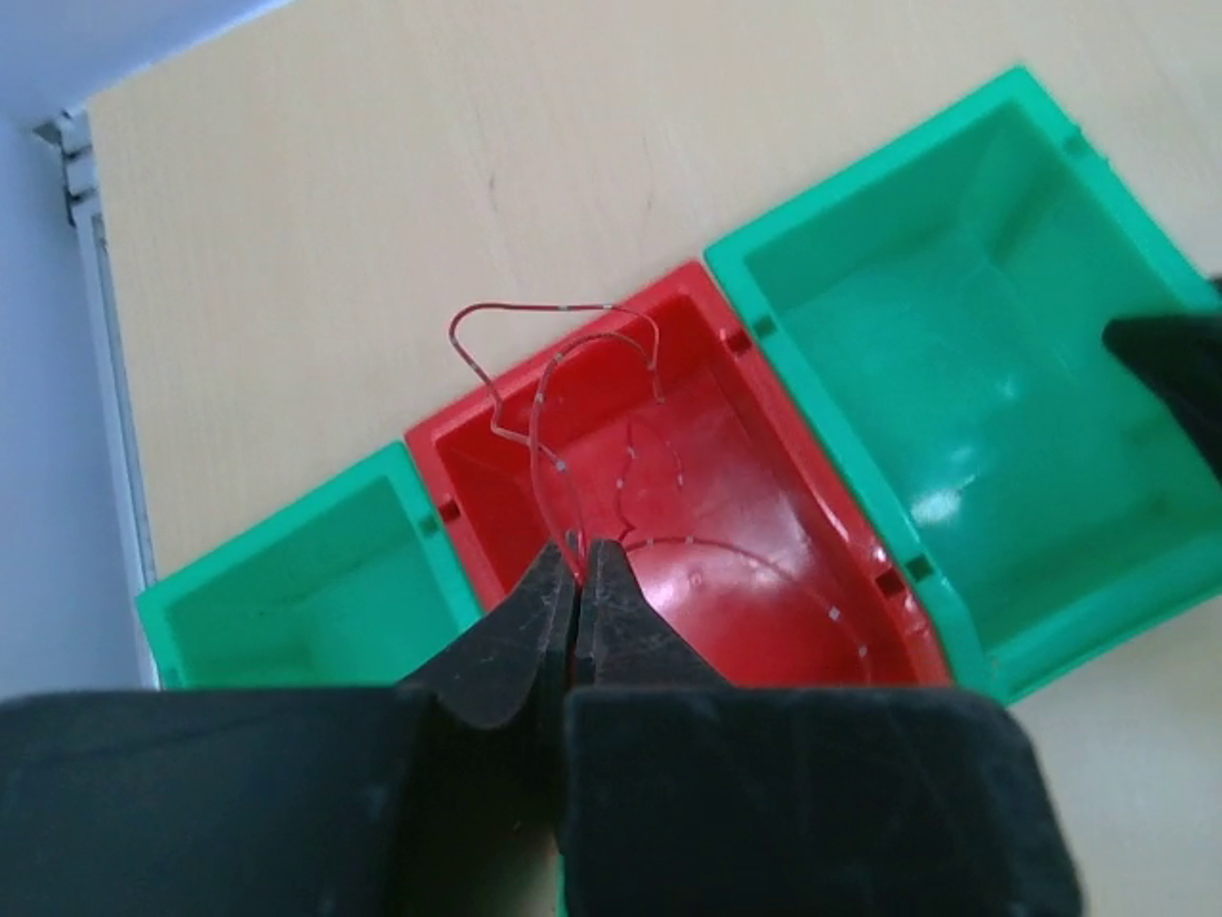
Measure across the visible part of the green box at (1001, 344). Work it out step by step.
Physical size ≈ 18.2 cm
Edges: (884, 148), (1165, 616)
Size in the image = sqrt((1165 - 884)^2 + (616 - 148)^2) = 546 px
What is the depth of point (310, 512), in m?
0.27
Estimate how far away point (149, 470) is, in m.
0.38
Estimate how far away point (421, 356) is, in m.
0.36
